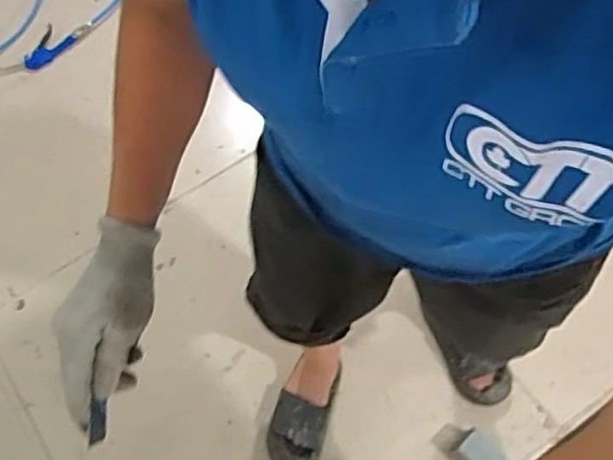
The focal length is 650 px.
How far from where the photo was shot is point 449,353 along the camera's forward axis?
4.243ft

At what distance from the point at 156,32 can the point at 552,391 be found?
110.2 cm

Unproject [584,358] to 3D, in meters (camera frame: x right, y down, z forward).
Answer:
(0.508, 0.240, 1.316)

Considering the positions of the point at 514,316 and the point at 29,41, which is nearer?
the point at 514,316

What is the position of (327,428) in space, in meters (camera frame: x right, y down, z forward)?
(0.033, 0.367, 1.224)

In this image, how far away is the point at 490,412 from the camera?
1.26 metres

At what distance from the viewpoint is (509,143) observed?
26.3cm

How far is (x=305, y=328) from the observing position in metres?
0.97

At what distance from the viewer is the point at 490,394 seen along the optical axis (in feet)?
4.17

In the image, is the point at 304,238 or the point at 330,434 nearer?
the point at 304,238

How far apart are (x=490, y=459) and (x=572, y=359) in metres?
0.25

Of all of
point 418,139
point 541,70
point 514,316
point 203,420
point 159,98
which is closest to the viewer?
point 541,70

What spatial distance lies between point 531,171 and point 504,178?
1.3 cm

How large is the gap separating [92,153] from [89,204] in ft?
0.41

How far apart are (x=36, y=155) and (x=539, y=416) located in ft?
3.84

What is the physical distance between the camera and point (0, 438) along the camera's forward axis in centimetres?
117.2

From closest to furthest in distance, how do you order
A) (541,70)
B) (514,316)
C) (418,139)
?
(541,70)
(418,139)
(514,316)

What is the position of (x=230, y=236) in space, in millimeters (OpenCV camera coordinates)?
(-162, 13, 1337)

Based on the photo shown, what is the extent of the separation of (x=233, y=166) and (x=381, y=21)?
3.847ft

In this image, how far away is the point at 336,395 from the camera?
1251mm

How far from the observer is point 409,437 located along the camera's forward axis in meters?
1.25

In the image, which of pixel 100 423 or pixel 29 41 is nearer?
pixel 100 423

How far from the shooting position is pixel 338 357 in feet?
4.12
